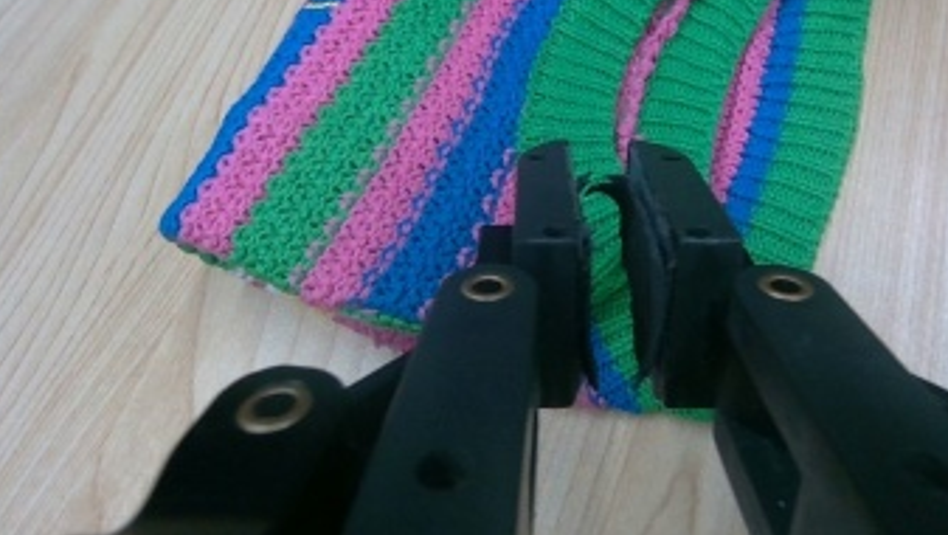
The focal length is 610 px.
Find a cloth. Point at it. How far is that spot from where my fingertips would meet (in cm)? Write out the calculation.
Where the fingertips would meet: pixel (606, 243), depth ≈ 11.4 cm
Cloth: pixel (589, 4), depth ≈ 16.3 cm
Ahead = object depth - fingertip depth = 16.3 - 11.4 = 4.9 cm
Right of the fingertips ≈ 0.0 cm
Down from the fingertips ≈ -6.0 cm
Total distance = √(ahead² + right² + down²) = √(4.9² + 0.0² + (-6.0)²) = 7.7 cm
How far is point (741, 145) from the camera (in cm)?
15.2
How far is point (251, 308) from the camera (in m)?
0.158
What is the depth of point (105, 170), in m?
0.190
